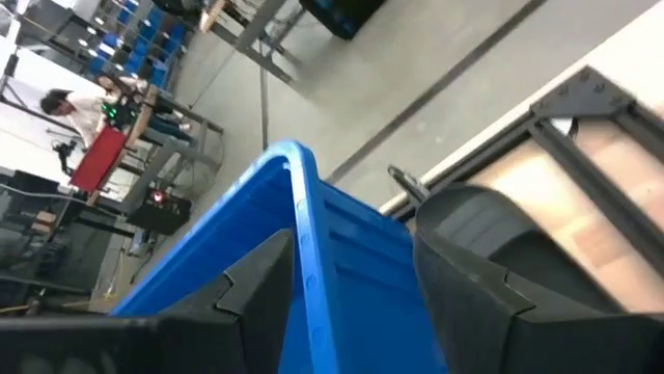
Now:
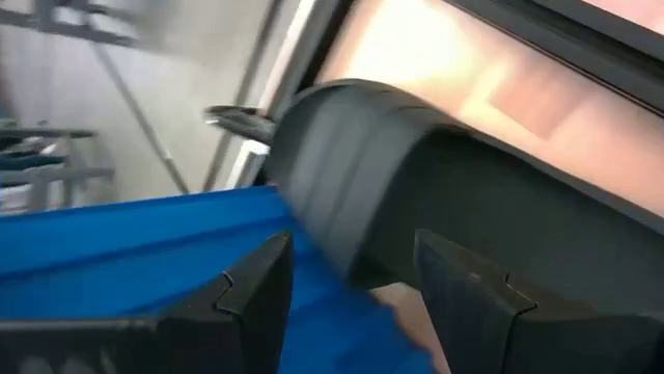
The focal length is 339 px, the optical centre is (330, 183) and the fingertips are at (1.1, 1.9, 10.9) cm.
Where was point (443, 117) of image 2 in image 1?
[542, 229]
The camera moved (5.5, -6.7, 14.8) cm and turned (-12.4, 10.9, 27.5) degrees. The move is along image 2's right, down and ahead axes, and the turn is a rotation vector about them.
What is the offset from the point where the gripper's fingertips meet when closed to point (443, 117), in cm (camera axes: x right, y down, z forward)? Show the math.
In image 1: (542, 229)
Lens distortion: small
Corrected for the turn = (542, 229) rotated by (12.4, -10.9, -27.5) degrees = (447, 76)
Shift in y = 76 − 117 = -41 px
Pixels from centre = 76 − 183 = -107 px
Depth = (focal length × move down − pixels from centre × move ahead) / shift = (339 × (-6.7) − (-107) × 14.8) / (-41) = (-2271.3 − (-1583.6)) / (-41) = -687.7 / (-41) = 16.8 cm
Right of the camera = (x − centre x) × depth / focal length = (443 − 330) × 16.8 / 339 = 5.6 cm
Down from the camera = (y − centre y) × depth / focal length = (117 − 183) × 16.8 / 339 = -3.3 cm
From the fingertips = (right, down, depth) − fingertips = (5.6, -3.3, 16.8) − (1.1, 1.9, 10.9) = (4.5, -5.2, 5.9) cm
Between the fingers? no
